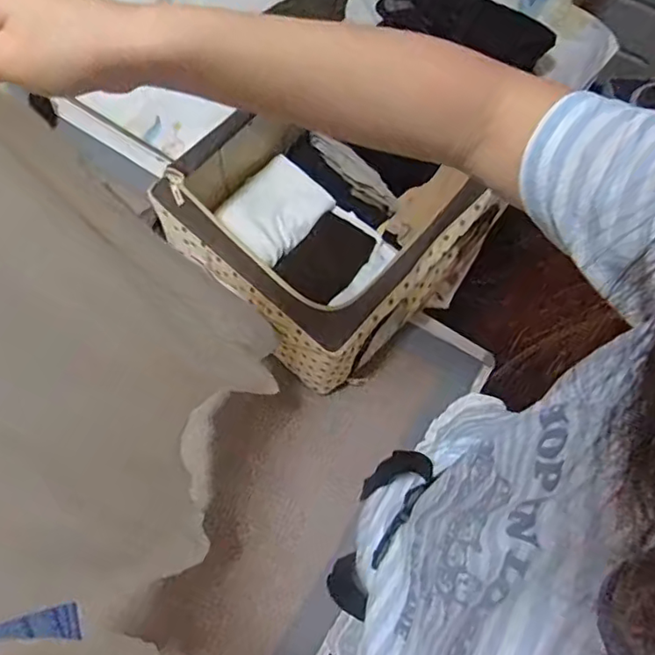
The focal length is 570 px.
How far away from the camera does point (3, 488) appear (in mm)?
453

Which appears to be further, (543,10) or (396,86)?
(543,10)

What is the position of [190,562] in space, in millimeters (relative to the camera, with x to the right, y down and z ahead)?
(-182, 311, 749)

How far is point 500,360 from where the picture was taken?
108.3 centimetres

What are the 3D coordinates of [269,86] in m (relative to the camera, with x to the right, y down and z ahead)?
(-0.032, -0.132, 0.311)

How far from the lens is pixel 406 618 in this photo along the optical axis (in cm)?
43.4

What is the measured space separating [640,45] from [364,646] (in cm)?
193.7

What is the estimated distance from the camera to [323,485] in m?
1.036

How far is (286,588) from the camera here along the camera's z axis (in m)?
0.974

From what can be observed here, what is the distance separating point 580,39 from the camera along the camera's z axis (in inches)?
51.71

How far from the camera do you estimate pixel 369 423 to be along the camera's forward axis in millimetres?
1053

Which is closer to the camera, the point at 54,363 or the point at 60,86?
the point at 60,86

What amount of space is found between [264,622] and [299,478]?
0.239m

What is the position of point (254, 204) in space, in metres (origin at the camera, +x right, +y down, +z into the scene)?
(-0.138, -0.232, 1.063)

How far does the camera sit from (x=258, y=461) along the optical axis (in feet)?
3.325

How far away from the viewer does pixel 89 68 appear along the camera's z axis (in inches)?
10.93

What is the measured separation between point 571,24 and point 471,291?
737mm

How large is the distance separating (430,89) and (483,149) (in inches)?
1.91

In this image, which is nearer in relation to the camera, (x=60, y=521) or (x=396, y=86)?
(x=396, y=86)

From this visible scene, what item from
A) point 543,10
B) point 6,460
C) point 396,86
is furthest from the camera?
point 543,10

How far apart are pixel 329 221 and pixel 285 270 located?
0.126 metres

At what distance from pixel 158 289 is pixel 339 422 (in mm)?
580

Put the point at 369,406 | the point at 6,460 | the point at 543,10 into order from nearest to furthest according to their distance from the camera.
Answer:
1. the point at 6,460
2. the point at 369,406
3. the point at 543,10
